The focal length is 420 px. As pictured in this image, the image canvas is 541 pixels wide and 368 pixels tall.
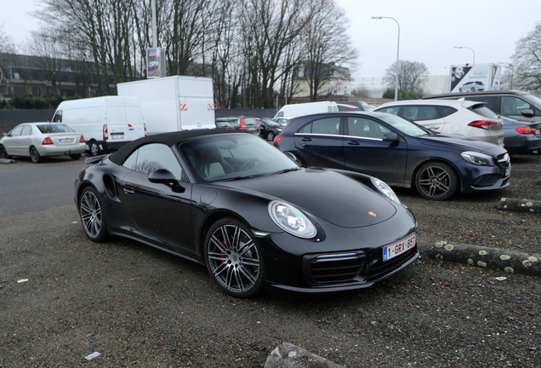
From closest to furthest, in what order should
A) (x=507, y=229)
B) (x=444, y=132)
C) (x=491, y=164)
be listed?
1. (x=507, y=229)
2. (x=491, y=164)
3. (x=444, y=132)

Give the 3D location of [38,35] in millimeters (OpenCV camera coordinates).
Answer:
(-19983, -12797, 36406)

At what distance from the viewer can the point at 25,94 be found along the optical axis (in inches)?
1544

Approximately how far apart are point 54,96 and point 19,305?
110 feet

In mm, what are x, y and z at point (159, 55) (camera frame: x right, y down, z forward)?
(-5758, -6641, 21906)

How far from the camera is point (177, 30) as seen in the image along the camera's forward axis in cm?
3484

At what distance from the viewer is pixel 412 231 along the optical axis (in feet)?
11.9

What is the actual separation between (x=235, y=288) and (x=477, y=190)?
183 inches

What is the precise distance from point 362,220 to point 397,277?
762mm

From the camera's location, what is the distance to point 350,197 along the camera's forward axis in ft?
12.3

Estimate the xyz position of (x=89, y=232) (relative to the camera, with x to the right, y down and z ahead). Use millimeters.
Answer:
(-2224, 591, 5195)

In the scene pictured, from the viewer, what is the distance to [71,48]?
3198cm

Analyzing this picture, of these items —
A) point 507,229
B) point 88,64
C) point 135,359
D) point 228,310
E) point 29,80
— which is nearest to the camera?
point 135,359

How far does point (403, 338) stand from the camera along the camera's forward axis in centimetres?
276

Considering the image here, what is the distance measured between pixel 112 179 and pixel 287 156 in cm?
199

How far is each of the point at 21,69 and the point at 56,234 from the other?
4420 centimetres

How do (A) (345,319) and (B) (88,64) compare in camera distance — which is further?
(B) (88,64)

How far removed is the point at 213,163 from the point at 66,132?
13.9 m

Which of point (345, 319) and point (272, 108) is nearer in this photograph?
point (345, 319)

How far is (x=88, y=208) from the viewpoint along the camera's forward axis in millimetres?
5219

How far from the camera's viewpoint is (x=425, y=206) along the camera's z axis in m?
6.47

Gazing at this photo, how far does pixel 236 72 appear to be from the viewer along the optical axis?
47.0 metres

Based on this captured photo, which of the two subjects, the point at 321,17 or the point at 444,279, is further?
the point at 321,17
